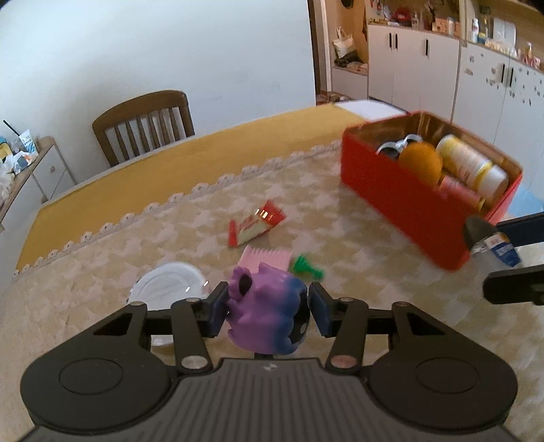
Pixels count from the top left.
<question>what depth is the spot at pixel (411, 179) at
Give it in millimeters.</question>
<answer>It's about 191 millimeters away.</answer>
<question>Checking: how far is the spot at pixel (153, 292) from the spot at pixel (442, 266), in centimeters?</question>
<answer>Roughly 25.0 centimeters in a straight line.</answer>
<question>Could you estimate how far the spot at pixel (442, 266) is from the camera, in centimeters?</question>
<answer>About 18.9 centimeters from the camera.</answer>
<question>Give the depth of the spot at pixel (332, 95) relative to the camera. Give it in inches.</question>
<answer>That's 101.5 inches.</answer>
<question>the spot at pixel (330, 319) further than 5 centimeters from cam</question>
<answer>yes</answer>
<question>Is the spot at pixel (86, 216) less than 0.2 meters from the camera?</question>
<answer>no</answer>
